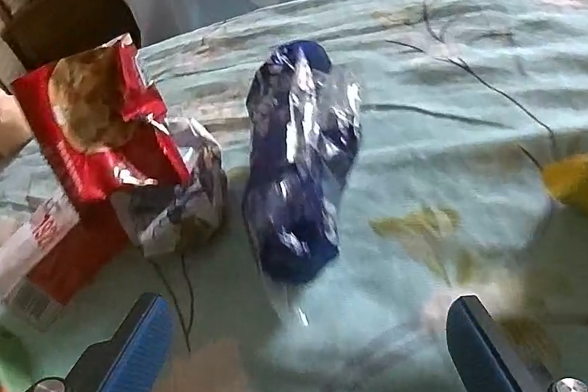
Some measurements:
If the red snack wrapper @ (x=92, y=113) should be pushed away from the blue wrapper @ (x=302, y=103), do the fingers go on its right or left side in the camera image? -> right
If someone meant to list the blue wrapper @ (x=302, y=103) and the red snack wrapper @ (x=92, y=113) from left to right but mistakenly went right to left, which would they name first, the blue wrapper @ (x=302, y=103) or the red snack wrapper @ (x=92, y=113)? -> the blue wrapper
